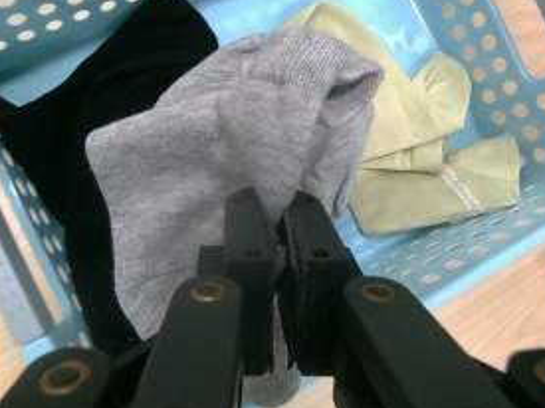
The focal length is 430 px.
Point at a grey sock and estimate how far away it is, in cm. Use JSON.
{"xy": [258, 123], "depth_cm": 10.2}
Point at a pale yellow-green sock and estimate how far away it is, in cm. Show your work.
Position in the image: (401, 201)
Endpoints: (354, 209), (519, 167)
Size in pixels = √((519 - 354)² + (209 - 167)²) = 170 px
Physical size ≈ 10.1 cm
Depth = focal length · physical size / size in pixels = 430 · 10.1 / 170 = 25.5 cm
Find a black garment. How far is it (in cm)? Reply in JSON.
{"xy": [161, 42], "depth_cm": 23.7}
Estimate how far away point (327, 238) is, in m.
0.09
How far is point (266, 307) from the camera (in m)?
0.08
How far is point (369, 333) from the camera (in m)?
0.06
